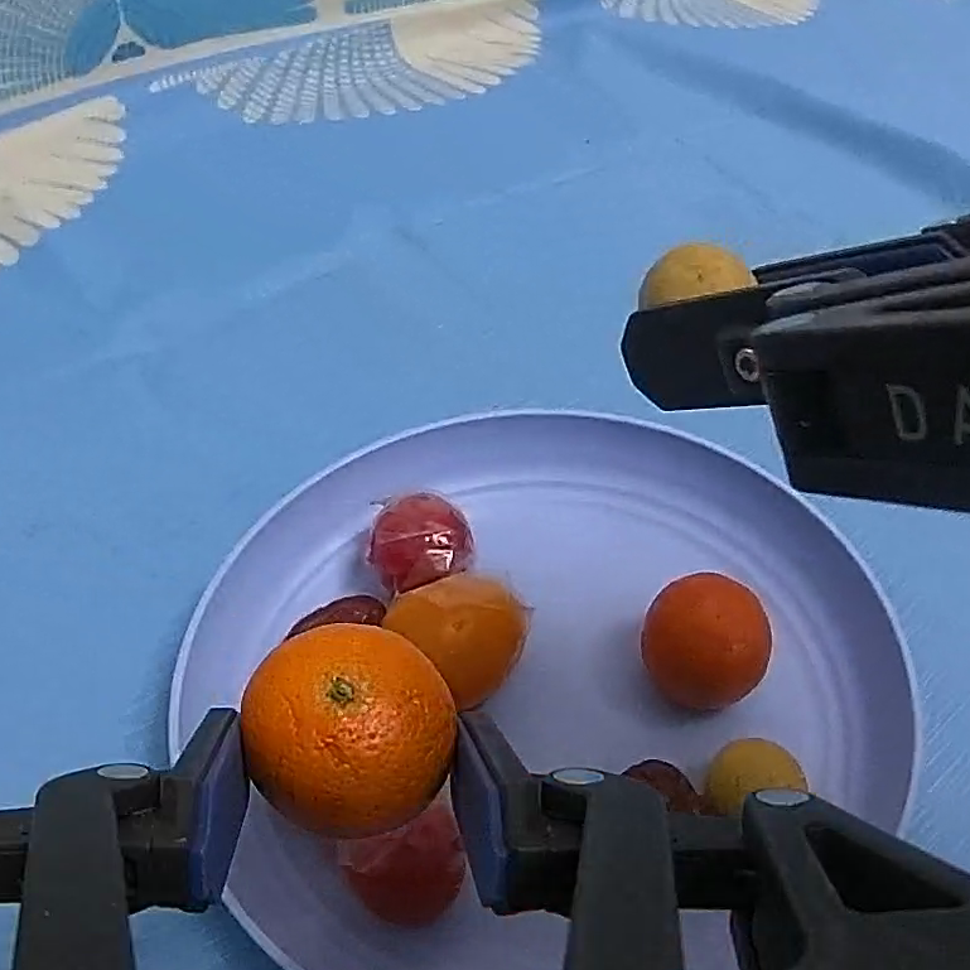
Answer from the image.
The Euclidean distance from the orange fruit located at <343, 712> to the small yellow fruit located at <749, 763> measures five inches.
